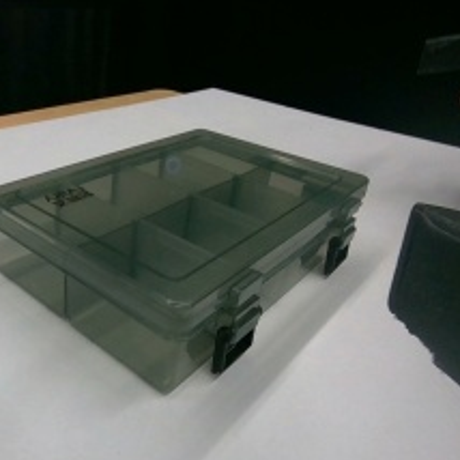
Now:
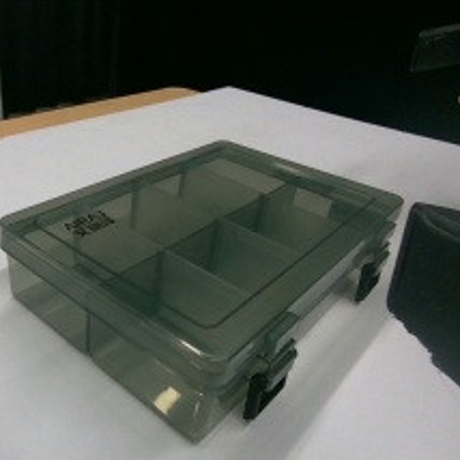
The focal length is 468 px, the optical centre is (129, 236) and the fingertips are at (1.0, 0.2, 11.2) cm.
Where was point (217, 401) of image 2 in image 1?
[183, 348]
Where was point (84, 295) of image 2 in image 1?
[62, 256]
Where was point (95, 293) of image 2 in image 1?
[72, 253]
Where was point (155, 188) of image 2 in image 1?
[136, 170]
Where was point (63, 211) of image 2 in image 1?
[45, 187]
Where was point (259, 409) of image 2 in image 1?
[226, 363]
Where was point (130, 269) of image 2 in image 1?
[107, 235]
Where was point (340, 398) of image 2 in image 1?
[305, 357]
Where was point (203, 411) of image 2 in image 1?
[170, 358]
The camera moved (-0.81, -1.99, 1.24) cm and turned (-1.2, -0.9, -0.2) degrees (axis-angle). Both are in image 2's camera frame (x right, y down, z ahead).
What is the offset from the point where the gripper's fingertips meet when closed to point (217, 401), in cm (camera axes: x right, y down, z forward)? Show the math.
Match in image 1: (183, 348)
Lens distortion: small
Corrected for the turn = (183, 348) rotated by (1.2, 0.9, 0.2) degrees = (190, 338)
Disparity in y = 338 − 401 = -63 px
Pixels from centre = 338 − 236 = 102 px
Depth = (focal length × move down − pixels from centre × move ahead) ÷ disparity = (468 × (-1.99) − 102 × 1.24) ÷ (-63) = (-931.32 − 126.48) ÷ (-63) = -1057.8 ÷ (-63) = 16.8 cm
Right of the camera = (x − centre x) × depth ÷ focal length = (217 − 129) × 16.8 ÷ 468 = 3.2 cm
Down from the camera = (y − centre y) × depth ÷ focal length = (401 − 236) × 16.8 ÷ 468 = 5.9 cm
From the fingertips = (right, down, depth) − fingertips = (3.2, 5.9, 16.8) − (1.0, 0.2, 11.2) = (2.2, 5.7, 5.6) cm
Between the fingers? no
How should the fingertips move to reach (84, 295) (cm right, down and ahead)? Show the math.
Match in image 1: (62, 256)
Lens distortion: small
Corrected for the turn = (62, 256) rotated by (1.2, 0.9, 0.2) degrees = (69, 246)
Disparity in y = 246 − 295 = -49 px
Pixels from centre = 246 − 236 = 10 px
Depth = (focal length × move down − pixels from centre × move ahead) ÷ disparity = (468 × (-1.99) − 10 × 1.24) ÷ (-49) = (-931.32 − 12.4) ÷ (-49) = -943.72 ÷ (-49) = 19.3 cm
Right of the camera = (x − centre x) × depth ÷ focal length = (84 − 129) × 19.3 ÷ 468 = -1.9 cm
Down from the camera = (y − centre y) × depth ÷ focal length = (295 − 236) × 19.3 ÷ 468 = 2.4 cm
From the fingertips = (right, down, depth) − fingertips = (-1.9, 2.4, 19.3) − (1.0, 0.2, 11.2) = (-2.9, 2.2, 8.1) cm
Between the fingers? no
